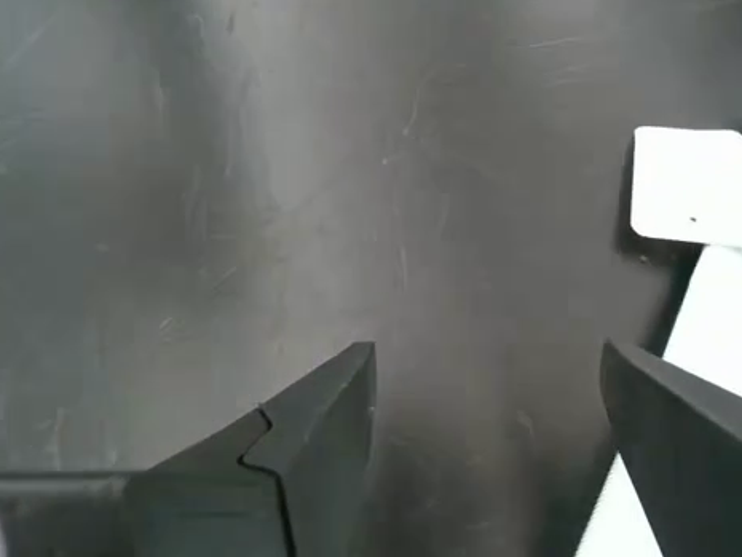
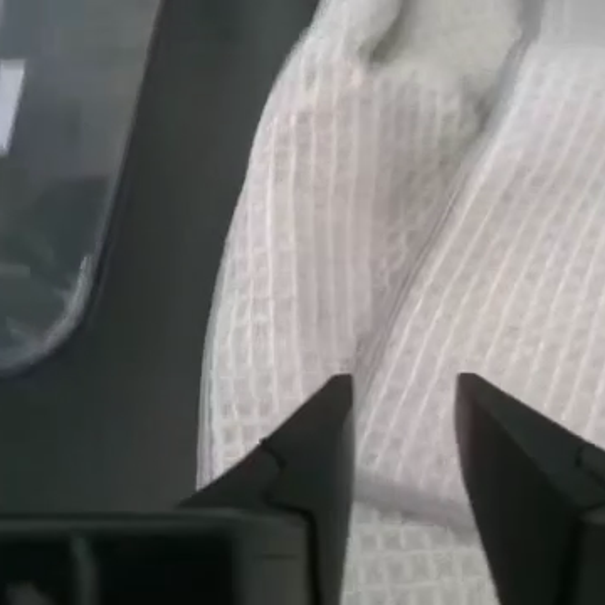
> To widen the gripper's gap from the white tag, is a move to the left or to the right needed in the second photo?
right
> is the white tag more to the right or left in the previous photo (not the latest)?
right
